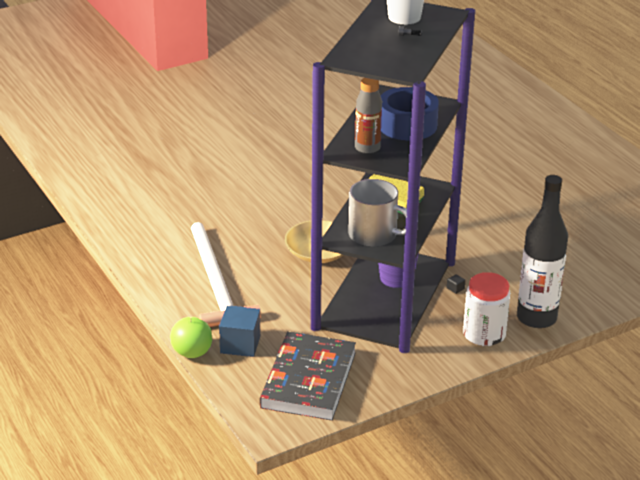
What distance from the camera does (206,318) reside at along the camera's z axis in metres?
2.614

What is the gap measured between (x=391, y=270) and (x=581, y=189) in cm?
55.7

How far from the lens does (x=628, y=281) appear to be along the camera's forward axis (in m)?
2.762

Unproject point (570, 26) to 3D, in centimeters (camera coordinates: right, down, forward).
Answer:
(93.5, -79.7, 535.9)

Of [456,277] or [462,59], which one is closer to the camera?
[462,59]

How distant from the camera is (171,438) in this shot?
3500 mm

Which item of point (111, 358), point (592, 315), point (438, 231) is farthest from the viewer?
point (111, 358)

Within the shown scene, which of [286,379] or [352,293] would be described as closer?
[286,379]

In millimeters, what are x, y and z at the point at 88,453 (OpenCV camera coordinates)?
(-557, 514, 3454)

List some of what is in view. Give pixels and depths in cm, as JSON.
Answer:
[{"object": "cube", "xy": [240, 331], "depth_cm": 253.4}, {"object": "hammer", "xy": [213, 276], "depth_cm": 272.0}]

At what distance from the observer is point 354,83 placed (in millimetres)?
3396

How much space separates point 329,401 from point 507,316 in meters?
0.380

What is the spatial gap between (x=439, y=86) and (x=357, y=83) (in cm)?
19.4

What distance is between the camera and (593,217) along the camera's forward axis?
294.2 centimetres

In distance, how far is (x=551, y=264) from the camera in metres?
2.558

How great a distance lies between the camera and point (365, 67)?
2.316m

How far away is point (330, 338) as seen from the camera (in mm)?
2569

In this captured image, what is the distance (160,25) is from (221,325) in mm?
1082
